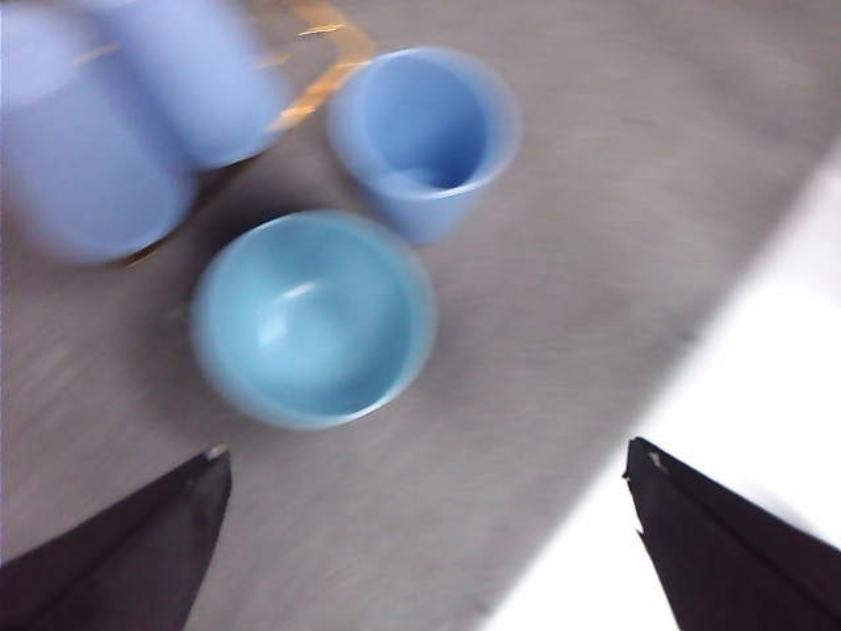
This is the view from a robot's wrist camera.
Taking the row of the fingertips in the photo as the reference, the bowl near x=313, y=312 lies above it.
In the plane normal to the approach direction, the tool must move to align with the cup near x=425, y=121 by 0.4 centimeters left and 5.4 centimeters up.
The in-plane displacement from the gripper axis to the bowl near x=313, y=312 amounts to 7.5 centimeters left and 5.8 centimeters down.
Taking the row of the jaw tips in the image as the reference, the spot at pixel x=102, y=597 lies below it.
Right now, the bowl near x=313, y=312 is 26.5 centimeters from the gripper tips.
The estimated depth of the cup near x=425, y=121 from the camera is 37.5 centimeters.
